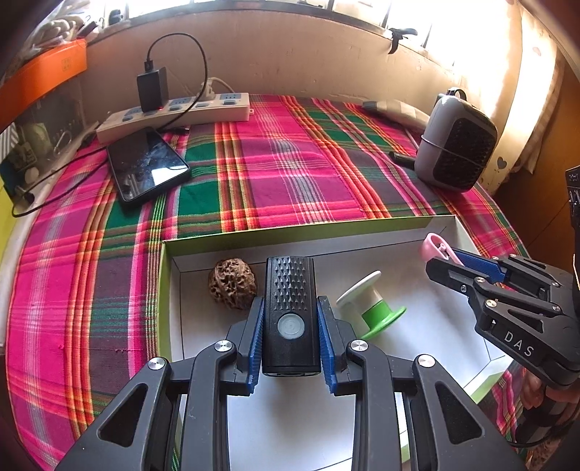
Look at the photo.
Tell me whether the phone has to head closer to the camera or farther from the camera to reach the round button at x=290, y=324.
closer

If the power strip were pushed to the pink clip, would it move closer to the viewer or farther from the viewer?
closer

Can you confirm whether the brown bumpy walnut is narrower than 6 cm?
yes

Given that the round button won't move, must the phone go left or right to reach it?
right

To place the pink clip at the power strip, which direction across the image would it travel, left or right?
left

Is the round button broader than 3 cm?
no

